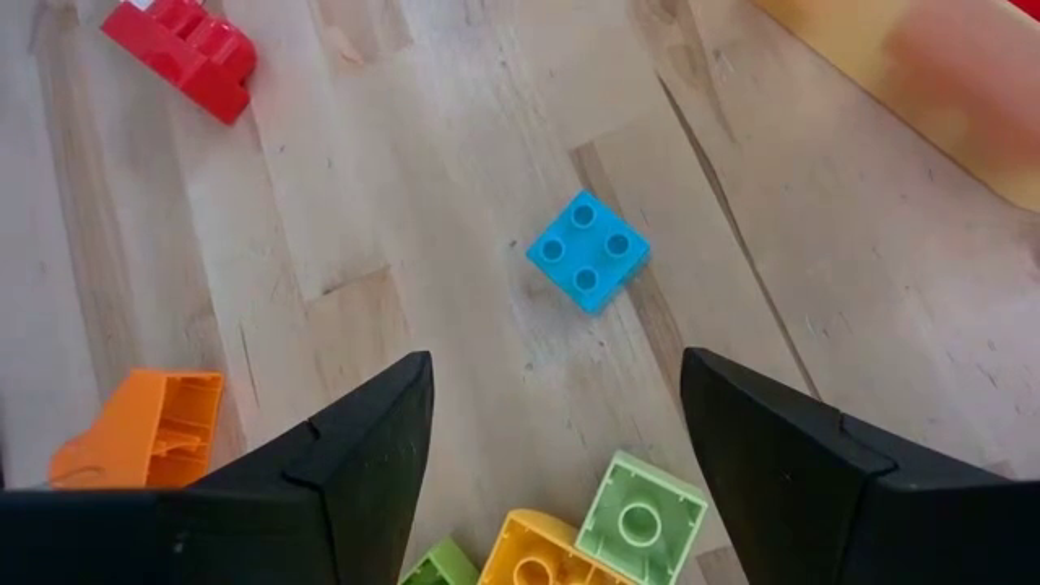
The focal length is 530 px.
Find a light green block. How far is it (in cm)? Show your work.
Position in the image: (644, 519)
Edges: (595, 499), (690, 547)
Size in the image = √((690 − 595)² + (547 − 499)²) = 106 px
True size ≈ 3.2 cm
Distance = focal length × true size ÷ size in the image = 530 × 3.2 ÷ 106 = 16.0 cm
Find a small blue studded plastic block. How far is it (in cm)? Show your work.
Position in the image: (590, 252)
Edges: (555, 221), (624, 283)
Size in the image = √((624 − 555)² + (283 − 221)²) = 93 px
True size ≈ 3.2 cm
Distance = focal length × true size ÷ size in the image = 530 × 3.2 ÷ 93 = 18.2 cm
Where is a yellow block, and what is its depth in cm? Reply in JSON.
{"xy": [940, 56], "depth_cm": 17.4}
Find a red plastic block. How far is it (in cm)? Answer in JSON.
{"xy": [182, 41], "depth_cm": 23.9}
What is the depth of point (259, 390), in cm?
23.5
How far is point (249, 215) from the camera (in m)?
0.250
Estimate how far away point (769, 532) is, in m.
0.076
